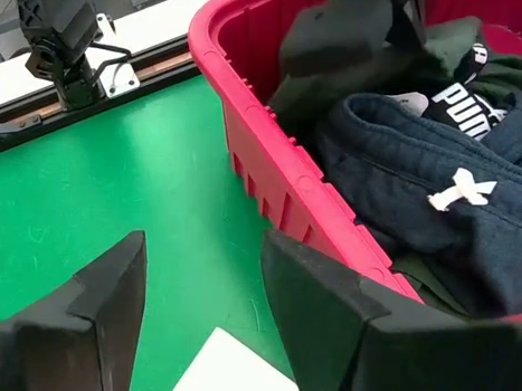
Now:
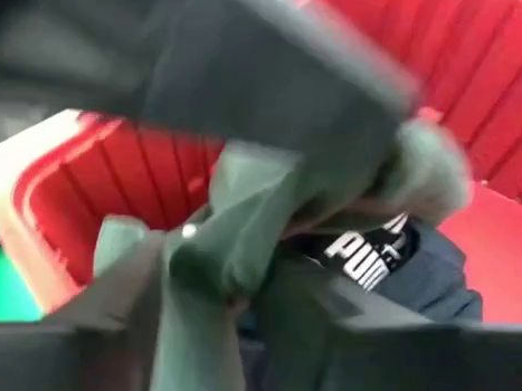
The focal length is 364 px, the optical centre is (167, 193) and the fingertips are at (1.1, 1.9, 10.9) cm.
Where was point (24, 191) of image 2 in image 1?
[215, 25]
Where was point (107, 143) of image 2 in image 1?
out of view
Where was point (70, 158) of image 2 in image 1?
[254, 6]
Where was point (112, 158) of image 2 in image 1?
[283, 14]
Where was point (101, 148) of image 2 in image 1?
[279, 2]
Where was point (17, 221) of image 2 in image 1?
[213, 46]
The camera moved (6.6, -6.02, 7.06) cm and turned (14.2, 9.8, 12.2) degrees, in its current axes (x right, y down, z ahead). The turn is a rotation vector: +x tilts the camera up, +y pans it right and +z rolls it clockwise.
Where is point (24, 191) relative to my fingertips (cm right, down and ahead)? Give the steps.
Match in image 1: (215, 25)
Lens distortion: small
Corrected for the turn = (215, 25) rotated by (-14.2, -9.8, -12.2) degrees = (127, 125)
Disparity in x = 127 - 24 = 103 px
Pixels from centre = 127 - 167 = -40 px
Depth = (focal length * move right - pixels from centre * move ahead) / disparity = (364 * 6.6 - (-40) * 7.06) / 103 = (2402.4 - (-282.4)) / 103 = 2684.8 / 103 = 26.1 cm
Right of the camera = (x - centre x) * depth / focal length = (24 - 167) * 26.1 / 364 = -10.3 cm
Down from the camera = (y - centre y) * depth / focal length = (191 - 193) * 26.1 / 364 = -0.1 cm
From the fingertips = (right, down, depth) - fingertips = (-10.3, -0.1, 26.1) - (1.1, 1.9, 10.9) = (-11.4, -2.0, 15.2) cm
Between the fingers? no
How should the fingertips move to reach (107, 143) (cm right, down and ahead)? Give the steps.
Match in image 1: out of view, so can't triangulate
Estimated depth ~ 29.6 cm
Right of the camera = (x - centre x) * depth / focal length = (107 - 167) * 29.6 / 364 = -4.9 cm
Down from the camera = (y - centre y) * depth / focal length = (143 - 193) * 29.6 / 364 = -4.1 cm
From the fingertips = (right, down, depth) - fingertips = (-4.9, -4.1, 29.6) - (1.1, 1.9, 10.9) = (-6.0, -6.0, 18.7) cm
Between the fingers? no
